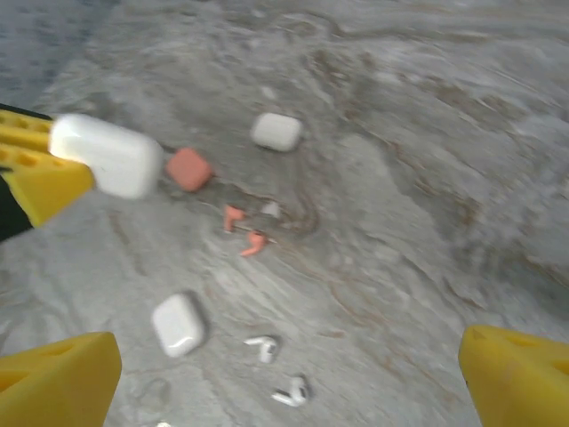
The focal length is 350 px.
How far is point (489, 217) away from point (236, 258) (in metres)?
0.254

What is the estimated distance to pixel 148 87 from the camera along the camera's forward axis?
0.548 m

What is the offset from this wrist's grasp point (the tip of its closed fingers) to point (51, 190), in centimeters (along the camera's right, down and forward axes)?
(-12.4, -4.8, 8.8)

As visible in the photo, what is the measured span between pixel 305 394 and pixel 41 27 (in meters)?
0.783

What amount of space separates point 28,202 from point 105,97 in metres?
0.465

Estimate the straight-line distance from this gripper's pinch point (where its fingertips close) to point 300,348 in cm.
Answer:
24.3

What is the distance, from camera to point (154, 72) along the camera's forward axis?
0.562 m

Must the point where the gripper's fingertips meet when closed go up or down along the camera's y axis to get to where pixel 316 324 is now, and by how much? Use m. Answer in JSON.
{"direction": "down", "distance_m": 0.068}

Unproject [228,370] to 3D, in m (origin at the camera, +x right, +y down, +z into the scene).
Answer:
(-0.055, 0.149, 0.328)

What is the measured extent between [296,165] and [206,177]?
0.111m

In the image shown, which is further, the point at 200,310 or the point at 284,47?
the point at 284,47

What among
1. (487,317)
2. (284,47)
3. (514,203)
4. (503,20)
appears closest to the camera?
(487,317)

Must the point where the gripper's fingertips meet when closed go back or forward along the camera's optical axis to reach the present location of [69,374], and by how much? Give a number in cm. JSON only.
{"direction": "back", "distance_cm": 1.9}

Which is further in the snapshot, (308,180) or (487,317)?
(308,180)

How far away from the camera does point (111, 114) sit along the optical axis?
0.544 metres

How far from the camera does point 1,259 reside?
0.471 meters

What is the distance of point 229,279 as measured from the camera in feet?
1.208

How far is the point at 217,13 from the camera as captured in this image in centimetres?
58.6

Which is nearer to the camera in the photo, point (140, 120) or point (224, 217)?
point (224, 217)

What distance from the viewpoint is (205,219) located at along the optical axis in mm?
409

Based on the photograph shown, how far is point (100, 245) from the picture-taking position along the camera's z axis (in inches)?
17.11

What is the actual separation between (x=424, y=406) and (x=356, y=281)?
114 millimetres

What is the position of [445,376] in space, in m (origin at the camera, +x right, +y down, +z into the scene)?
(0.130, 0.133, 0.280)

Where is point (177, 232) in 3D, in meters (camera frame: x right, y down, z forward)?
(-0.129, 0.022, 0.412)

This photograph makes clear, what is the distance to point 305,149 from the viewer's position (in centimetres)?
41.5

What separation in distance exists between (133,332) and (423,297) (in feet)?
0.978

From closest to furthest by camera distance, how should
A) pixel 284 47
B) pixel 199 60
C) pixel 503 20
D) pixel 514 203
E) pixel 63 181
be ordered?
pixel 63 181
pixel 514 203
pixel 503 20
pixel 284 47
pixel 199 60
